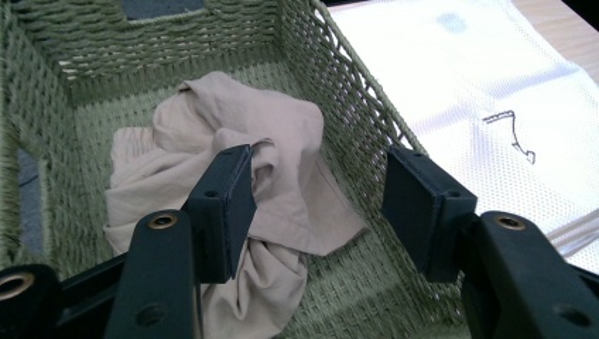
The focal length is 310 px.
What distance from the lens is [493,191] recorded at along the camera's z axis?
0.997 ft

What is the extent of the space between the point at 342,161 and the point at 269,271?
15.0cm

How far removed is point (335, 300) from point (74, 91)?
14.12 inches

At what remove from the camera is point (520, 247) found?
63 millimetres

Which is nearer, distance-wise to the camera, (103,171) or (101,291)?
(101,291)

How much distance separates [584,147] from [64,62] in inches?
24.25

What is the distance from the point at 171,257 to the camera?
62 mm

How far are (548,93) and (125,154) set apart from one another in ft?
1.656

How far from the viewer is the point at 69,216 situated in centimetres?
24.4

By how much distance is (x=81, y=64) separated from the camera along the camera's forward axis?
0.331m

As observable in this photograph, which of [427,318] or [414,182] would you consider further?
[427,318]

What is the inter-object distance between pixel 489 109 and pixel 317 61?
230 mm

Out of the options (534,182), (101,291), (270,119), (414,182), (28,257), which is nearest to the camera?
(101,291)

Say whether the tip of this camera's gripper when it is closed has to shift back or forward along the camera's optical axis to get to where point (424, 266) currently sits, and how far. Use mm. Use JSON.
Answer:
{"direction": "back", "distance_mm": 27}

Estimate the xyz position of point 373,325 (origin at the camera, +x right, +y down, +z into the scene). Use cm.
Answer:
(6.4, 13.4, 26.3)

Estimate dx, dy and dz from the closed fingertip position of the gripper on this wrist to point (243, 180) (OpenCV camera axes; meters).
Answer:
(-0.027, 0.001, -0.015)

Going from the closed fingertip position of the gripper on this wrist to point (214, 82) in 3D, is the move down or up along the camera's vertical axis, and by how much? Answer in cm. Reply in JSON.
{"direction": "up", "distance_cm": 8.2}

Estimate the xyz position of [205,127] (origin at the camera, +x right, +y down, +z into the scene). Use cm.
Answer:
(-8.6, -3.8, 28.0)

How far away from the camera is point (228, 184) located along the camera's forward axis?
84 millimetres

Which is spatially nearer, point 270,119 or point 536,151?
point 270,119

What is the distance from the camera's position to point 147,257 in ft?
0.202

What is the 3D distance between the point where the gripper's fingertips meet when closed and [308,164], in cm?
15.0

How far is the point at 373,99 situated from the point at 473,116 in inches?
7.17

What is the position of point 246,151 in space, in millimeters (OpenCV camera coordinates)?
(-19, -6, 108)

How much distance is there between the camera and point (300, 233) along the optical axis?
9.16 inches

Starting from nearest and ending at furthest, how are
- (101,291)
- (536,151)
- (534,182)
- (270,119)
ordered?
(101,291), (270,119), (534,182), (536,151)

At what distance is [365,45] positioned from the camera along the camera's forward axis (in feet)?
1.397
